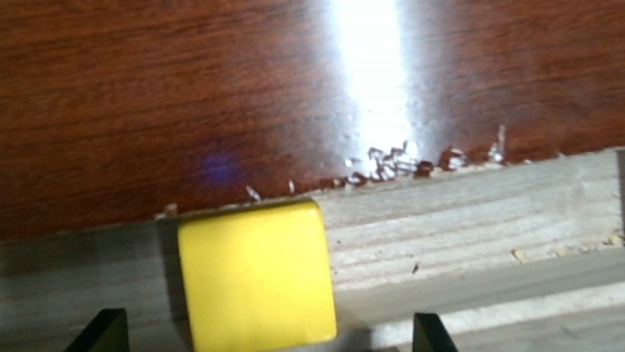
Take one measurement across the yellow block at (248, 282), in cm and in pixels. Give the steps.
Actual size ~ 4.9 cm
Edges: (186, 293), (328, 270)
Apparent size = sqrt((328 - 186)**2 + (293 - 270)**2) = 144 px
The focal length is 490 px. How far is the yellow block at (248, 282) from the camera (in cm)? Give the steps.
Depth = focal length * actual size / apparent size = 490 * 4.9 / 144 = 16.7 cm
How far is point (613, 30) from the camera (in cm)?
13.4
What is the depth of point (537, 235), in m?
0.227
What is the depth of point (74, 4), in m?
0.116
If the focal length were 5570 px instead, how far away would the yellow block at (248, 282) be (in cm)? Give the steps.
Depth = focal length * actual size / apparent size = 5570 * 4.9 / 144 = 189.5 cm
